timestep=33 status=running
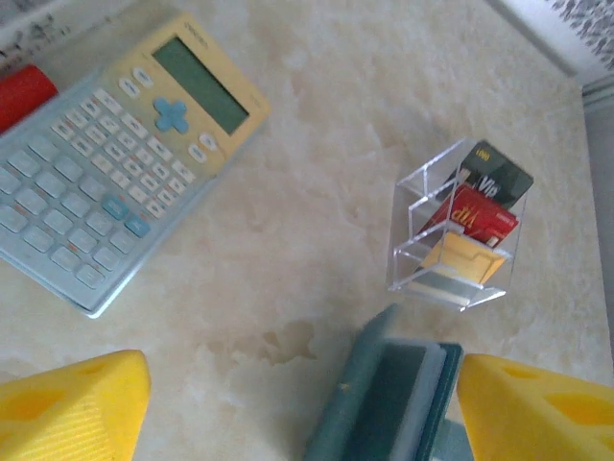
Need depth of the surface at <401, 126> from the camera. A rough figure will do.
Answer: 0.35 meters
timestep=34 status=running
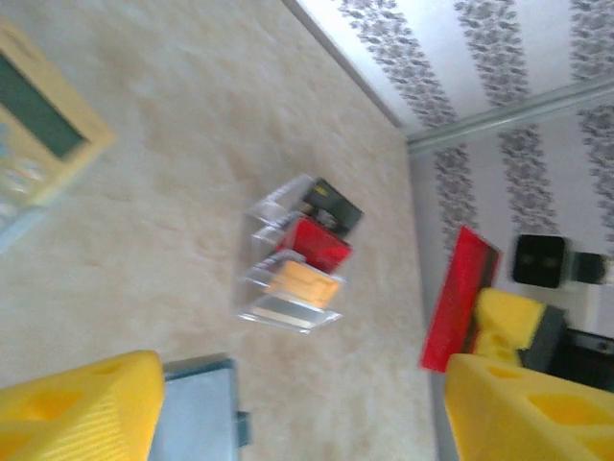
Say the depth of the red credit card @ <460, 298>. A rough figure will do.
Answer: 0.22 meters
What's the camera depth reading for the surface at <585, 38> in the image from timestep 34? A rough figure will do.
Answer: 0.58 meters
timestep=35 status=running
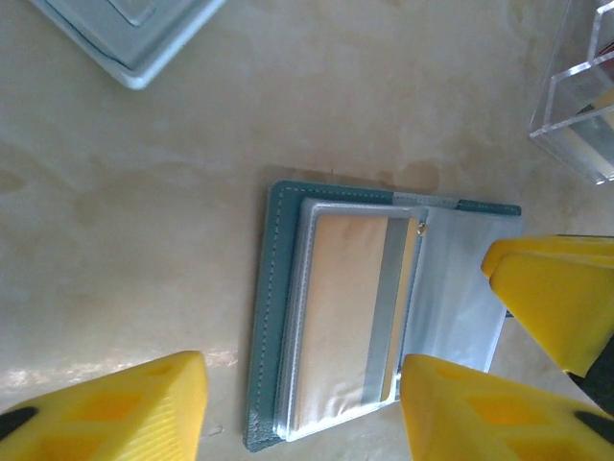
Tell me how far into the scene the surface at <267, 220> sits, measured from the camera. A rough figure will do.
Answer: 0.13 meters
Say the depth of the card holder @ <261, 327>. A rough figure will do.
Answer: 0.14 meters
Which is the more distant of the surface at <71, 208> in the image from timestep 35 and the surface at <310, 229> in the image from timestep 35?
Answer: the surface at <310, 229> in the image from timestep 35
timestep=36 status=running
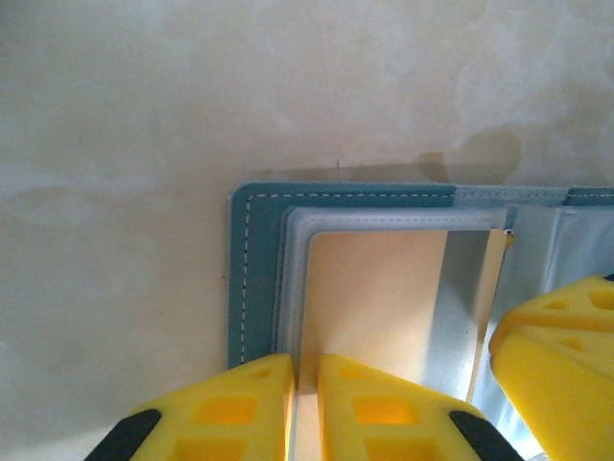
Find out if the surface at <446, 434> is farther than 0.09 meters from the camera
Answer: no
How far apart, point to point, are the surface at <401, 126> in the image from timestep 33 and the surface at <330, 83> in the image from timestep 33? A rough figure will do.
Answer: 0.09 meters
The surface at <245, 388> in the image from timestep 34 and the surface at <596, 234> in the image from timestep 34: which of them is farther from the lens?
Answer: the surface at <596, 234> in the image from timestep 34
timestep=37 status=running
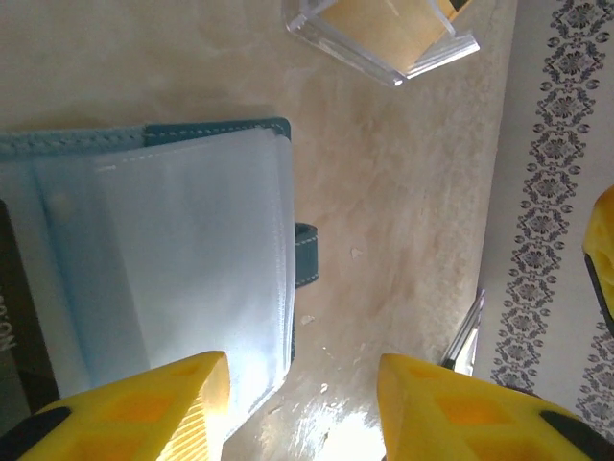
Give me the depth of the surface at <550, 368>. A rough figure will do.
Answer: 0.64 meters
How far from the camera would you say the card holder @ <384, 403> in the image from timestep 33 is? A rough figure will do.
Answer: 0.21 meters
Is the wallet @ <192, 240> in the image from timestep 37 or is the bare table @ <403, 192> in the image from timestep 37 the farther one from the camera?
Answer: the bare table
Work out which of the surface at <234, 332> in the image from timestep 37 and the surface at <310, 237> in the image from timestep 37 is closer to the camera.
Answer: the surface at <234, 332> in the image from timestep 37
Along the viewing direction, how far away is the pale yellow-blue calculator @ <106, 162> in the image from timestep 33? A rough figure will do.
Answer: 0.18 meters
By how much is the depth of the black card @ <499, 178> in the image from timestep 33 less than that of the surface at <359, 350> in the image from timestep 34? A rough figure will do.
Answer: 0.17 meters
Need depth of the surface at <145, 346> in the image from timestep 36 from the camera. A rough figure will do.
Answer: 0.08 meters
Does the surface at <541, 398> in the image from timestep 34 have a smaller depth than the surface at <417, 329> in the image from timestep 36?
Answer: yes
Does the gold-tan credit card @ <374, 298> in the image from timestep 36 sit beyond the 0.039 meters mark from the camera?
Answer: yes
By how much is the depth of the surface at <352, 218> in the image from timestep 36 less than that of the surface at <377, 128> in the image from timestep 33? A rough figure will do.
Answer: 0.24 meters
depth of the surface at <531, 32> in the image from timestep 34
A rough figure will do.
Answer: 0.56 meters
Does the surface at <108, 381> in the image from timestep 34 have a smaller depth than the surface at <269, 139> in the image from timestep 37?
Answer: yes
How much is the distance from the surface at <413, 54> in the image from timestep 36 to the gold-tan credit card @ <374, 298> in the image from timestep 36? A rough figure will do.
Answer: 0.06 meters
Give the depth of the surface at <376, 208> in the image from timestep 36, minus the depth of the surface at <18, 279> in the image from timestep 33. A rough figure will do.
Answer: -0.08 meters
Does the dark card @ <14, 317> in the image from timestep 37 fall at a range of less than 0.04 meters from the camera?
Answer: no
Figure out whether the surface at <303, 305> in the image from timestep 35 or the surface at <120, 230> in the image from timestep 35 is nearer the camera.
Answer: the surface at <120, 230> in the image from timestep 35
